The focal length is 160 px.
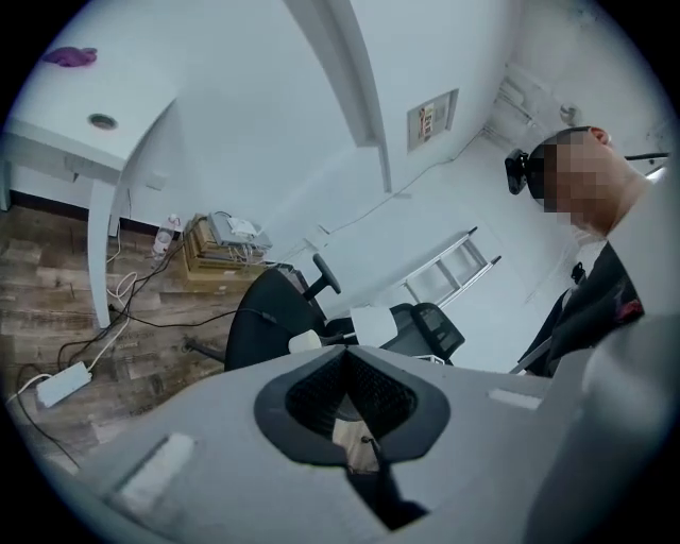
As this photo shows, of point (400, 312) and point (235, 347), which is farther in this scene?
point (400, 312)

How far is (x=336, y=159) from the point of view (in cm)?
100.9

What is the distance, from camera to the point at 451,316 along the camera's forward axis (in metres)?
1.24

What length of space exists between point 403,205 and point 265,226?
1.32 meters

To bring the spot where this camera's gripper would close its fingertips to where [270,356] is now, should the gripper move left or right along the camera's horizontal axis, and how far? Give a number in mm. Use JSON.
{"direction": "left", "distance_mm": 219}

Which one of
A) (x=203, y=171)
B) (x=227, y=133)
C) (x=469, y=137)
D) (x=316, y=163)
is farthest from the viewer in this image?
(x=469, y=137)

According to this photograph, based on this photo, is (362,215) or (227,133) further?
(362,215)

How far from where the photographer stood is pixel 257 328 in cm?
43.0

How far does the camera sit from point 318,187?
1.14 m

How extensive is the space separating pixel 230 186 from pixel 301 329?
859 millimetres

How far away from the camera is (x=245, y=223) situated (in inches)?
35.99

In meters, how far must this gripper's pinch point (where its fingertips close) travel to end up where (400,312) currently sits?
0.93

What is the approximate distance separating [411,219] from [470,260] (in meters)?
0.72

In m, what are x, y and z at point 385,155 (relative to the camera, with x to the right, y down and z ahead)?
(0.322, -0.834, 1.050)

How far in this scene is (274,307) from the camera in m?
0.55

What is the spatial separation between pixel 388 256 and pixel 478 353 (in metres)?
1.30

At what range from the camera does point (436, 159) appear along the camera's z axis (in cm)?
138.7

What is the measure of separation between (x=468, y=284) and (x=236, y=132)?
1.86 metres

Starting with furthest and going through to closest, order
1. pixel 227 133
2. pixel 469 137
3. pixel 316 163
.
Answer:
pixel 469 137 > pixel 316 163 > pixel 227 133

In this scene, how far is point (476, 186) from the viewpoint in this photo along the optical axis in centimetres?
136.4

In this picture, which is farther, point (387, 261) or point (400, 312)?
point (387, 261)

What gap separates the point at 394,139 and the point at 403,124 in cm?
11.8

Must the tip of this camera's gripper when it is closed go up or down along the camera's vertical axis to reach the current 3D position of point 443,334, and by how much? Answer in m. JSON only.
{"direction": "down", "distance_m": 0.321}

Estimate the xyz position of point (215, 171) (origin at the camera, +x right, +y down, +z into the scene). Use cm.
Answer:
(-65.0, -48.5, 62.4)

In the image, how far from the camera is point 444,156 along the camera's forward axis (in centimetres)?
139.8

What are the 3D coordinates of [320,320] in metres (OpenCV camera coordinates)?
(-0.114, 0.283, 0.813)

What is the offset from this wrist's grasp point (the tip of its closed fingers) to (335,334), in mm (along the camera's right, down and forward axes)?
(-46, 317, 727)
